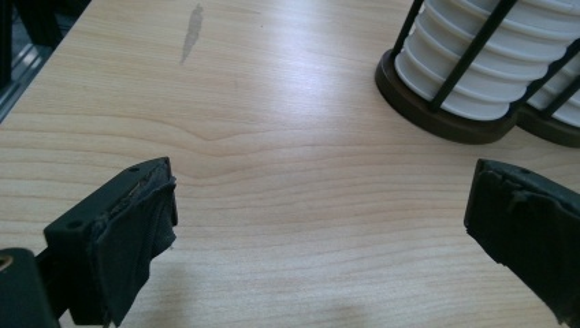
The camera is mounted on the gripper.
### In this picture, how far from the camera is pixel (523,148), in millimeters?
roughly 212 millimeters

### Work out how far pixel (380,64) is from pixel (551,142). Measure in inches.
roughly 5.7 inches

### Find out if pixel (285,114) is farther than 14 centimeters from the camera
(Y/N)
Y

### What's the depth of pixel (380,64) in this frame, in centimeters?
roughly 22.6 centimeters

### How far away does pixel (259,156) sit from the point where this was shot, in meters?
roughly 0.155 meters

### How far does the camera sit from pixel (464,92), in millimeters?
roughly 181 millimeters

